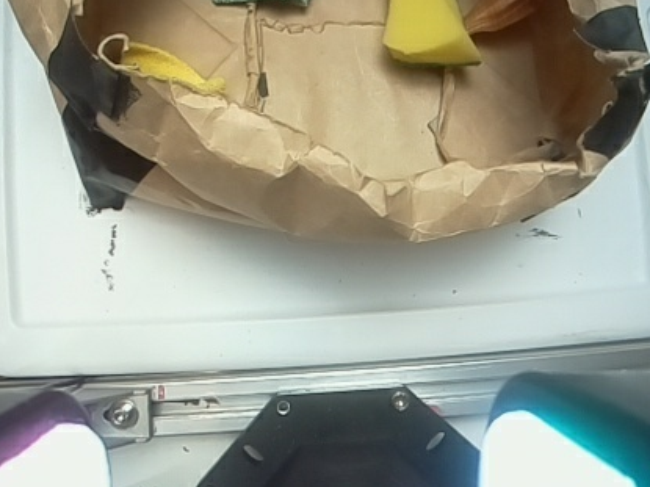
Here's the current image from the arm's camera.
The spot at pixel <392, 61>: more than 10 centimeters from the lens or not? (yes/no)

yes

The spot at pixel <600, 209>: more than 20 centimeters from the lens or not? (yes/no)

yes

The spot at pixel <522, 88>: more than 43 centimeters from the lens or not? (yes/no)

no

